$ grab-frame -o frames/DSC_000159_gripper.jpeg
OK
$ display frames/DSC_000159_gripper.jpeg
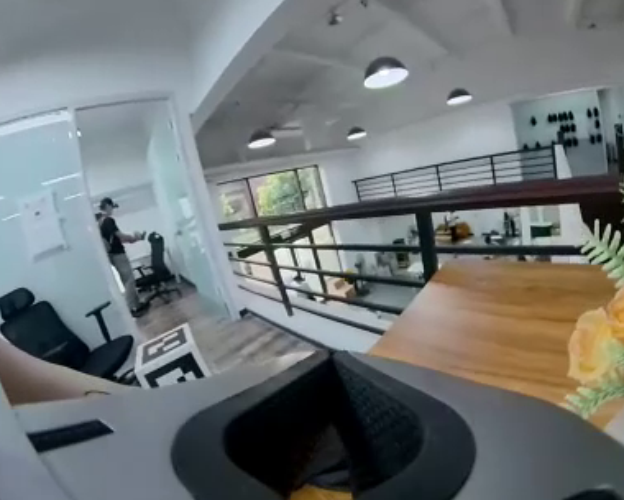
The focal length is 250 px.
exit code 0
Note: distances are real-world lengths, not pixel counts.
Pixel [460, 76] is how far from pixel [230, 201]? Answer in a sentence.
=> As the crow flies, pixel [230, 201] to pixel [460, 76] is 6.45 meters.
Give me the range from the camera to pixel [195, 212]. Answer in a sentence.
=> From the lens, pixel [195, 212] is about 2.31 meters away.
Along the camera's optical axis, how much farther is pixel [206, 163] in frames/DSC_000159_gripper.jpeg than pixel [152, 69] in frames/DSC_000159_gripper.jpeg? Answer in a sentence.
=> Seen from the camera, pixel [206, 163] in frames/DSC_000159_gripper.jpeg lies further off than pixel [152, 69] in frames/DSC_000159_gripper.jpeg by about 2.96 meters.
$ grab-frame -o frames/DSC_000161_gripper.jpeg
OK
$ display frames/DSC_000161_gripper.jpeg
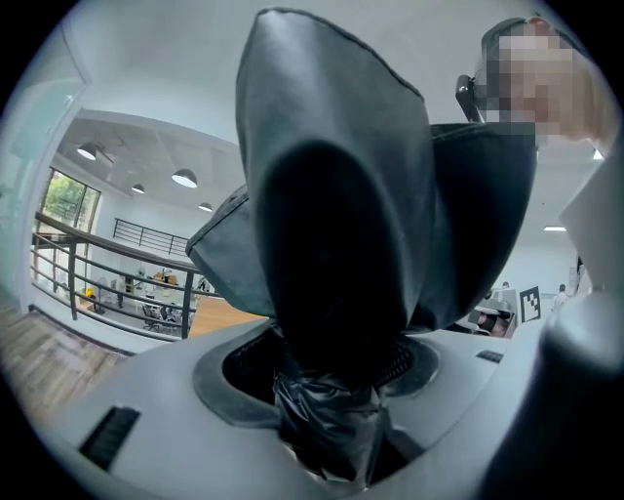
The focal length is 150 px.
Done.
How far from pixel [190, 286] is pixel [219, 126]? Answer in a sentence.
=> A straight line from pixel [219, 126] to pixel [190, 286] would be 1.54 meters long.
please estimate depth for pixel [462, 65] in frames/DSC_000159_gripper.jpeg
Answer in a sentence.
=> Along the camera's viewing axis, pixel [462, 65] in frames/DSC_000159_gripper.jpeg is 4.18 meters out.
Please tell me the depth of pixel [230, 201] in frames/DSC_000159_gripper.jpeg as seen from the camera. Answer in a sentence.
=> Pixel [230, 201] in frames/DSC_000159_gripper.jpeg lies at roughly 6.20 meters from the camera.
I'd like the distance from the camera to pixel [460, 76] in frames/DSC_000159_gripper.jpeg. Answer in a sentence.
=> The camera sees pixel [460, 76] in frames/DSC_000159_gripper.jpeg at a depth of 4.33 meters.
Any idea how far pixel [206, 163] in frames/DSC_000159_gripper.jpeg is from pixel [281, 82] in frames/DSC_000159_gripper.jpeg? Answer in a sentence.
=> Measured in 3D, the distance from pixel [206, 163] in frames/DSC_000159_gripper.jpeg to pixel [281, 82] in frames/DSC_000159_gripper.jpeg is 2.26 meters.
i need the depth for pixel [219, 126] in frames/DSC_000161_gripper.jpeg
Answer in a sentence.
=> Pixel [219, 126] in frames/DSC_000161_gripper.jpeg appears at a camera distance of 1.05 meters.
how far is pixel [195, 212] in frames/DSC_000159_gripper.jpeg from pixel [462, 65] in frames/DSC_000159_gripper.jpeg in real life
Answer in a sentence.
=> The real-world distance between pixel [462, 65] in frames/DSC_000159_gripper.jpeg and pixel [195, 212] in frames/DSC_000159_gripper.jpeg is approximately 6.27 meters.
